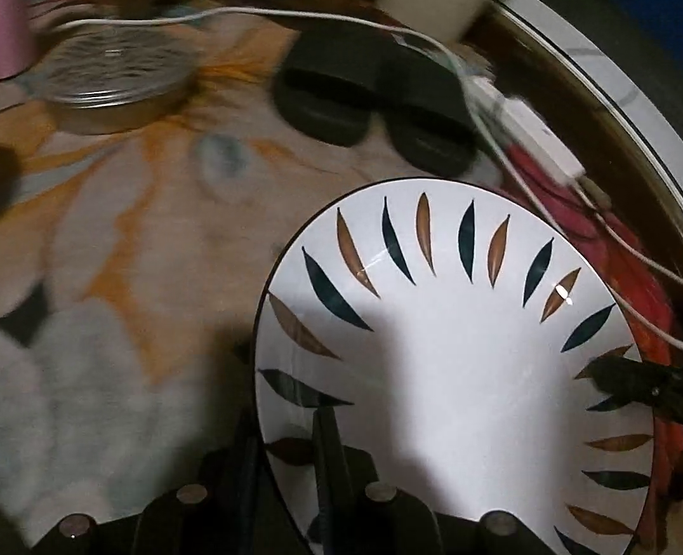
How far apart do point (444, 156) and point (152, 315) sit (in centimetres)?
26.1

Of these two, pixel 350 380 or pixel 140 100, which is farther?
pixel 140 100

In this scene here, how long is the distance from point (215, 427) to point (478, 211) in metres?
0.17

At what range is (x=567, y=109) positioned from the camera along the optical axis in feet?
1.78

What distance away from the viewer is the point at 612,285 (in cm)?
38.2

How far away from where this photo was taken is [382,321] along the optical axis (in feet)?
0.53

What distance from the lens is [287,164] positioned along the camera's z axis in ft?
0.92

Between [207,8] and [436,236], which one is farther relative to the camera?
[207,8]

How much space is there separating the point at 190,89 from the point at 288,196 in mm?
147

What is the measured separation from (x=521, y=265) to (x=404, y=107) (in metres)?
0.20

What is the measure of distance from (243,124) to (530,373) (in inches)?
10.48

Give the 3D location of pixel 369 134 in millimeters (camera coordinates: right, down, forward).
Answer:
(28, -128, 336)

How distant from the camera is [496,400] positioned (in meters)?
0.16

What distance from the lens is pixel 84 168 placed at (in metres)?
0.22

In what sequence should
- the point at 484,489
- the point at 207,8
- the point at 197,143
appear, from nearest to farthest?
the point at 484,489, the point at 197,143, the point at 207,8

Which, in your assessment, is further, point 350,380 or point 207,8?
point 207,8

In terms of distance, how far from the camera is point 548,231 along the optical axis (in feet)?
0.62

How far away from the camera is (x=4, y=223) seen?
181 millimetres

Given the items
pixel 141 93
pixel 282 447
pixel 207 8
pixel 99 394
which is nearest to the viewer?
pixel 282 447

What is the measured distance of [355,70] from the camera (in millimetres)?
305

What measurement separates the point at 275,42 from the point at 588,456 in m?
0.47

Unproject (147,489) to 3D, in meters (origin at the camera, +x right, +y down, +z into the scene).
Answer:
(-0.089, 0.099, 0.146)

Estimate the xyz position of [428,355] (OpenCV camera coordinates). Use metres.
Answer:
(0.038, 0.033, 0.164)
